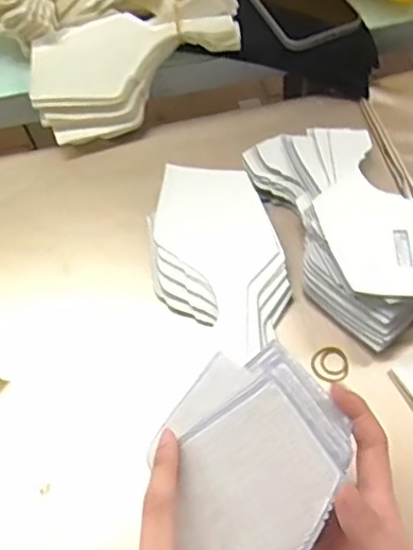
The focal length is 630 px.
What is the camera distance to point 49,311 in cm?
49.8

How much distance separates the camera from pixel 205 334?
1.547ft

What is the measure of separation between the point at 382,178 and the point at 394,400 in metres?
0.203

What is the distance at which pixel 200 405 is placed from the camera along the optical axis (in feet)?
1.201

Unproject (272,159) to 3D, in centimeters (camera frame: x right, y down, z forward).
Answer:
(5.6, -9.7, 52.6)

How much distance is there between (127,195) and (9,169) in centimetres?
10.7

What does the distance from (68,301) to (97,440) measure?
115 millimetres

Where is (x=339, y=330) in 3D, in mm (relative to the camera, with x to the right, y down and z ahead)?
(101, 42, 474)

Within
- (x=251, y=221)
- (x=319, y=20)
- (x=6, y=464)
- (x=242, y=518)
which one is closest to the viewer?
(x=242, y=518)

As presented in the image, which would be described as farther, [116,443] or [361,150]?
[361,150]

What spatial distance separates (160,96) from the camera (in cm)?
158.6

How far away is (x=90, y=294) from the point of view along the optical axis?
1.645 ft

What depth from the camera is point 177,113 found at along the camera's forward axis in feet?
5.286

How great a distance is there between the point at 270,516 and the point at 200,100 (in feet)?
4.498

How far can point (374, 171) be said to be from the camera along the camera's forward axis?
55.6cm

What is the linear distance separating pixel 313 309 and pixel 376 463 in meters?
0.158

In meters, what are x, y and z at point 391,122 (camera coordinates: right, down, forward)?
(0.169, -0.140, 0.567)

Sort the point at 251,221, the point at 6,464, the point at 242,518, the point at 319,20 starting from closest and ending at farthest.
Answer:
the point at 242,518 → the point at 6,464 → the point at 251,221 → the point at 319,20

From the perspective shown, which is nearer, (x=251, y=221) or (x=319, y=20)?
(x=251, y=221)

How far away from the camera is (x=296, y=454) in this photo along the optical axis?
34.3 cm

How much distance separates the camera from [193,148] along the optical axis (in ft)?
1.867

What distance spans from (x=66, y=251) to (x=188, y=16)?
238mm

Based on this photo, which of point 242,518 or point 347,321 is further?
point 347,321
